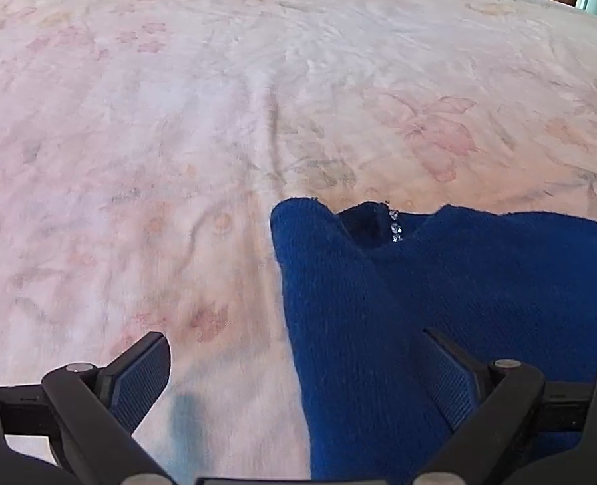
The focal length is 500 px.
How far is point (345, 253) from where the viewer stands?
181 millimetres

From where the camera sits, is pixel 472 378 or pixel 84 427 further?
pixel 472 378

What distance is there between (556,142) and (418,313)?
22.9 centimetres

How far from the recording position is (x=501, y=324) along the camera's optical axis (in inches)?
6.22

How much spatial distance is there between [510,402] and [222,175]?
0.678 ft

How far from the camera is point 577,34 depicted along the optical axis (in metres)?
0.51

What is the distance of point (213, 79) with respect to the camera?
0.34 meters

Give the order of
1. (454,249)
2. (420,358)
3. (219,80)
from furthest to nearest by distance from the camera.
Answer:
(219,80) → (454,249) → (420,358)

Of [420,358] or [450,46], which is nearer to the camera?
[420,358]

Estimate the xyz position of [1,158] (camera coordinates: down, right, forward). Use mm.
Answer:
(-48, -175, 254)

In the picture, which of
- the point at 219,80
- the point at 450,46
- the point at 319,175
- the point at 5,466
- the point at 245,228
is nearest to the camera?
the point at 5,466

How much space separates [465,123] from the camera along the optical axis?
12.70 inches

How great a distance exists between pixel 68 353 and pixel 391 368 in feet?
0.40

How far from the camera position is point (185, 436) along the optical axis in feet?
0.52

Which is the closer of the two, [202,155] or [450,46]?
[202,155]

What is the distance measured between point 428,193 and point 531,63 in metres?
0.26

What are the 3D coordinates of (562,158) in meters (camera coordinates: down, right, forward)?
(-0.056, 0.181, 0.305)

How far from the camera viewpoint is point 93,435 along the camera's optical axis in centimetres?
7.3

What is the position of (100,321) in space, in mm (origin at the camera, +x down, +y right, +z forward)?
(33, -80, 189)

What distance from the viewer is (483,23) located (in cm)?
48.2

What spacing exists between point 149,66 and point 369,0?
0.27 metres

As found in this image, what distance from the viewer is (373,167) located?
27.7 centimetres

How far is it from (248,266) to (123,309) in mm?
58
